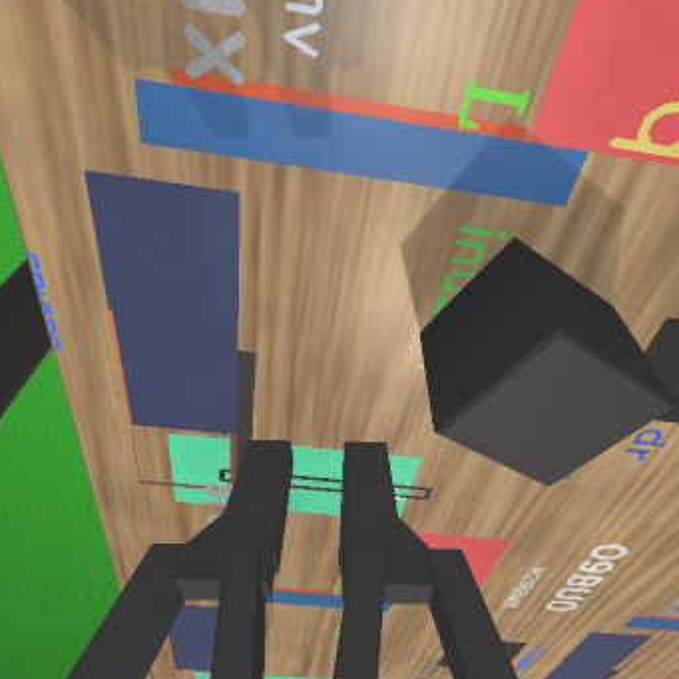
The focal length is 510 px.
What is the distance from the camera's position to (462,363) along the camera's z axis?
0.160 metres

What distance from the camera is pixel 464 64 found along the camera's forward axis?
134mm

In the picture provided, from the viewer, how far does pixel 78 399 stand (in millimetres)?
226

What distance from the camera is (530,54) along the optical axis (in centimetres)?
13.1

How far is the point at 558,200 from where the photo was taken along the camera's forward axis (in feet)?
0.519

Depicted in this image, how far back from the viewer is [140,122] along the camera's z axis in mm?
148

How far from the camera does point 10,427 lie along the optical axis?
1317mm

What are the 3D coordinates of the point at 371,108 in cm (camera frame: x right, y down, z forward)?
(0.9, -6.7, 14.2)

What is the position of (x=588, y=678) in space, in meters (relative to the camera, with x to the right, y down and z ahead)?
(0.208, 0.281, 0.431)

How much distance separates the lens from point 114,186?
0.161 meters

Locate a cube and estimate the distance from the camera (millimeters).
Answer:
[536,369], 137 millimeters
